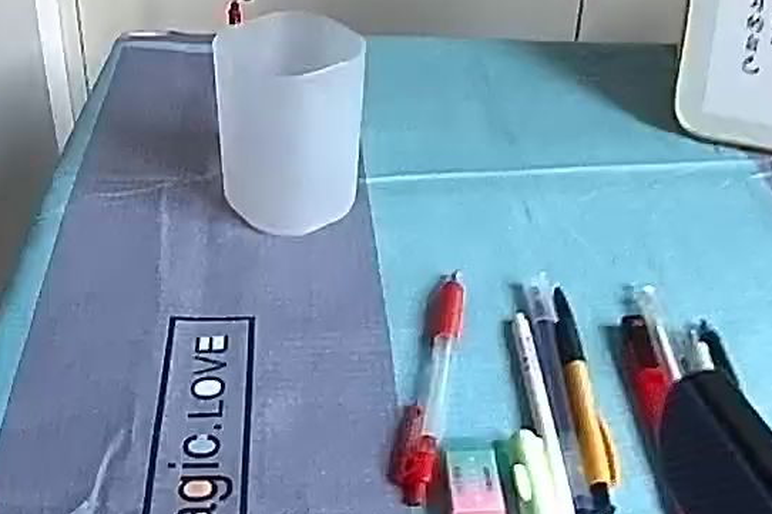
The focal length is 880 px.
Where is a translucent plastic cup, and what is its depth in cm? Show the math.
Pixel: (299, 165)
Opposite edges: (289, 13), (289, 235)
Span in pixels = 235 - 13 = 222 px
Physical span ≈ 11.7 cm
Distance = focal length · physical span / span in pixels = 880 · 11.7 / 222 = 46.4 cm
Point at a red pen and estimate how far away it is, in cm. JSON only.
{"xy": [418, 429], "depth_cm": 34.0}
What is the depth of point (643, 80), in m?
0.603
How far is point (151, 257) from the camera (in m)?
0.438
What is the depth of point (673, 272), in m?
0.427
